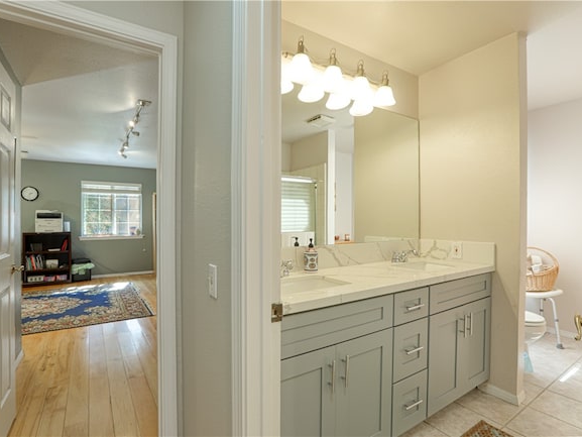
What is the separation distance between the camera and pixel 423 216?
8.55 ft

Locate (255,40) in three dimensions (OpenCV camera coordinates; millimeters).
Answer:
(-102, -510, 879)

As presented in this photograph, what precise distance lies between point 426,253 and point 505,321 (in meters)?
0.70

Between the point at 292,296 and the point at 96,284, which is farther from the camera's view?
the point at 96,284

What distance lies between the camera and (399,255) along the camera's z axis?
2.42 metres

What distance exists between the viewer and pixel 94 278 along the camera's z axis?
609cm

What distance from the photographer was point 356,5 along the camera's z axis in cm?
178

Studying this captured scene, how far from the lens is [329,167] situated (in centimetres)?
216

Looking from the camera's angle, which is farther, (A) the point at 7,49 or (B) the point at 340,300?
(A) the point at 7,49

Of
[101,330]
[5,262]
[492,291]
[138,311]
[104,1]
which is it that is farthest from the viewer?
[138,311]

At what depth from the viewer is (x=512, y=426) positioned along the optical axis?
182 centimetres

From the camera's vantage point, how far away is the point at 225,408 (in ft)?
3.18

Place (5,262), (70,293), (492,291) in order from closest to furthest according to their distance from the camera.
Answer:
(5,262)
(492,291)
(70,293)

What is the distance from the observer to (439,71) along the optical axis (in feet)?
8.13

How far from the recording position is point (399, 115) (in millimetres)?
2525

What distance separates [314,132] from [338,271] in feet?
3.08

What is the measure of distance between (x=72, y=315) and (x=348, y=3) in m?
4.45

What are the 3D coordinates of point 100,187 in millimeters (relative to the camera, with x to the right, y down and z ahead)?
(-3955, -647, 6283)

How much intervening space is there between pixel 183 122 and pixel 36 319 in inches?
150

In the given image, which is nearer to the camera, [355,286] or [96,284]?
[355,286]

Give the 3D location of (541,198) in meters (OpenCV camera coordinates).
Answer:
(2.70, -0.22, 3.36)

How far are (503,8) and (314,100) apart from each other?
3.96 feet

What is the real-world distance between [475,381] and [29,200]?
7.19 meters
